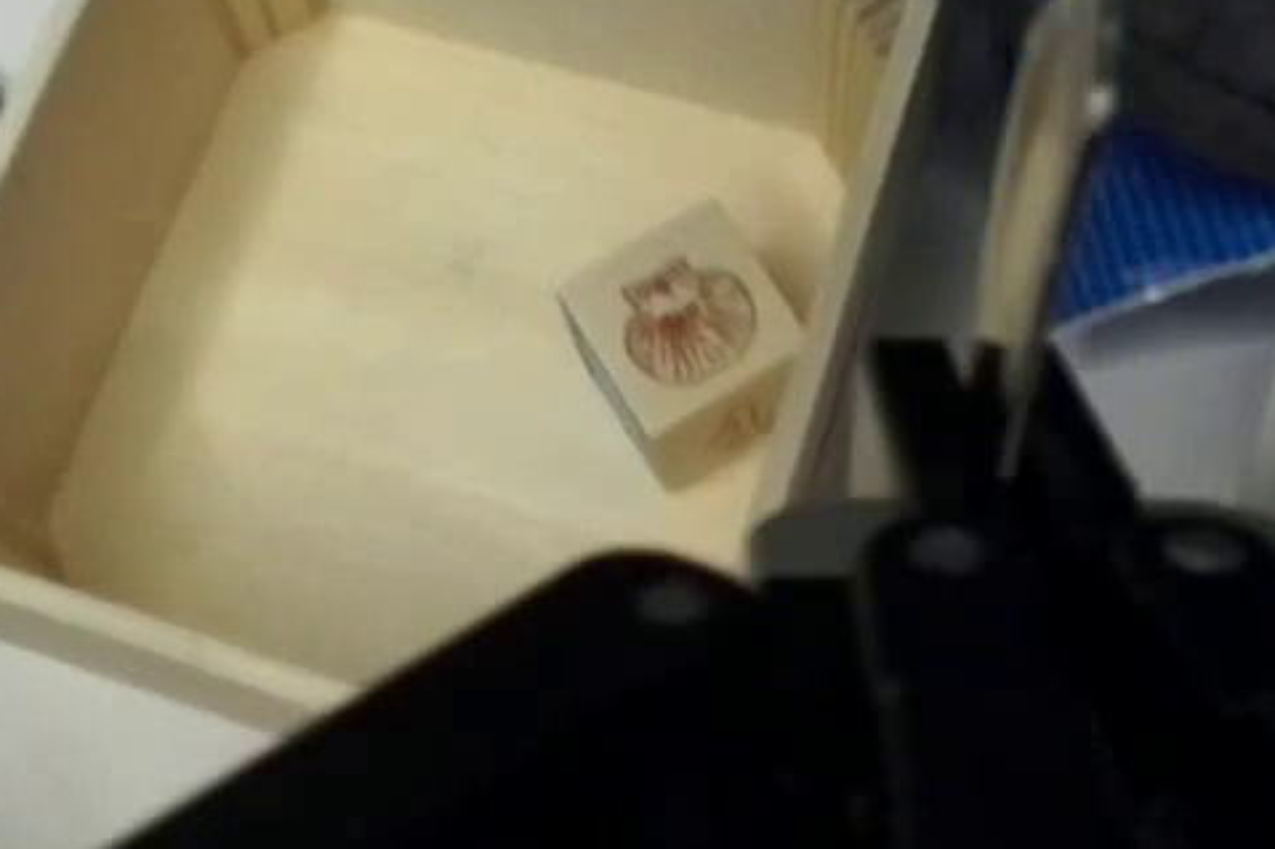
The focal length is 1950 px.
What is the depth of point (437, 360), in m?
0.336
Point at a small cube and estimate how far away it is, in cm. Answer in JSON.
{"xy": [680, 318], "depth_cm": 30.1}
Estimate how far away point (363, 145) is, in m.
0.354
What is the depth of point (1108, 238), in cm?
30.7
